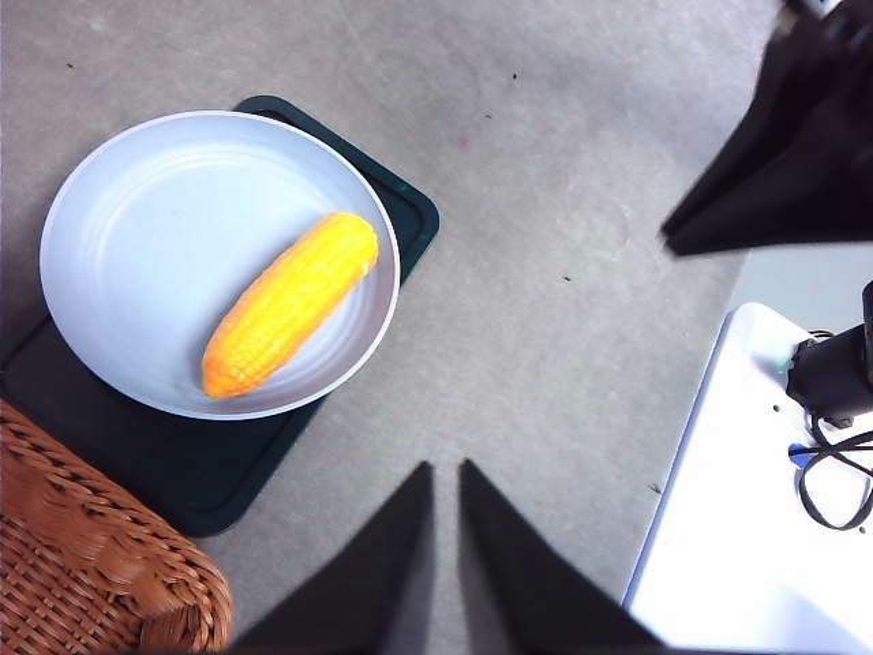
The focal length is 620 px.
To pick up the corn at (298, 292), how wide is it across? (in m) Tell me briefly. The real width of the corn at (298, 292) is roughly 0.045 m.
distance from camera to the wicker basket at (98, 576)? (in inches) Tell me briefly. From where the picture was taken, the wicker basket at (98, 576) is about 12.1 in away.
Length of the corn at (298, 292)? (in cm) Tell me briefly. The physical length of the corn at (298, 292) comes to roughly 13.9 cm.
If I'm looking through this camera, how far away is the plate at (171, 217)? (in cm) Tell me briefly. From the lens, the plate at (171, 217) is about 39.4 cm away.
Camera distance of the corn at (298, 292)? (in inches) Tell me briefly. The z-distance from the camera to the corn at (298, 292) is 14.1 in.
